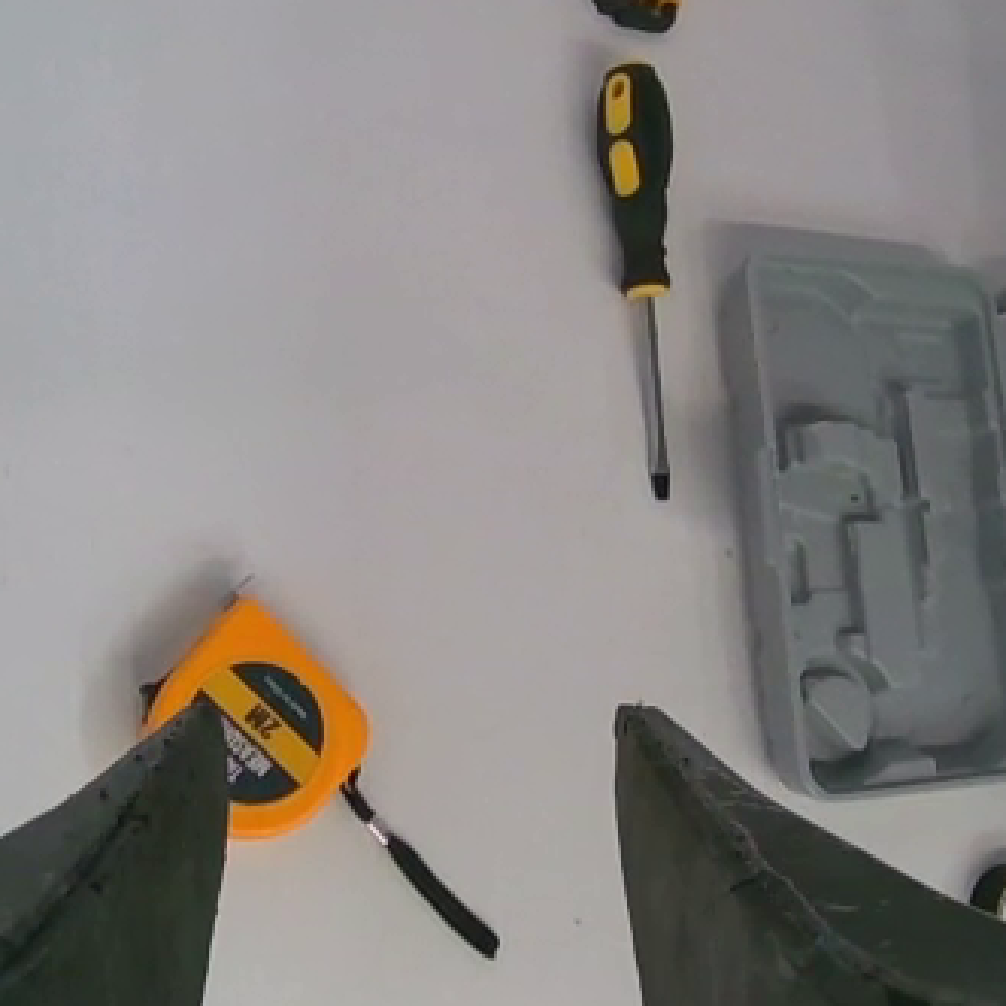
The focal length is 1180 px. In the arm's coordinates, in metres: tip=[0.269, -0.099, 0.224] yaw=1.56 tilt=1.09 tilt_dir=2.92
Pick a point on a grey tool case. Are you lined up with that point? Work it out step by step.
Grey tool case: pixel (907, 574)
Where the gripper would land if lowered vertically: (162, 772)
Gap right in the picture ≈ 0.271 m
Gap up in the picture ≈ 0.072 m
Picture right, in the arm's axes = (cos(yaw), sin(yaw)) = (cos(1.56), sin(1.56)) = (0.011, 1.000)
Picture up, in the arm's axes = (-sin(yaw), cos(yaw)) = (-1.000, 0.011)
Move = gap right × picture right + gap up × picture up = 0.271 × (0.011, 1.000) + 0.072 × (-1.000, 0.011) = (-0.069, 0.272) m
New position = tip + move = (0.269, -0.099) + (-0.069, 0.272) = (0.200, 0.173) m
Length of the move = √((-0.069)² + 0.272²) = 0.281 m
Lined up (within 0.02 m)? 0.281 ≥ 0.02, so no
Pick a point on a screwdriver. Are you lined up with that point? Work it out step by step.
Screwdriver: pixel (631, 110)
Where the gripper would land if lowered vertically: (162, 772)
Gap right in the picture ≈ 0.154 m
Gap up in the picture ≈ 0.231 m
Picture right, in the arm's axes = (cos(yaw), sin(yaw)) = (cos(1.56), sin(1.56)) = (0.011, 1.000)
Picture up, in the arm's axes = (-sin(yaw), cos(yaw)) = (-1.000, 0.011)
Move = gap right × picture right + gap up × picture up = 0.154 × (0.011, 1.000) + 0.231 × (-1.000, 0.011) = (-0.229, 0.157) m
New position = tip + move = (0.269, -0.099) + (-0.229, 0.157) = (0.040, 0.058) m
Length of the move = √((-0.229)² + 0.157²) = 0.278 m
Lined up (within 0.02 m)? 0.278 ≥ 0.02, so no
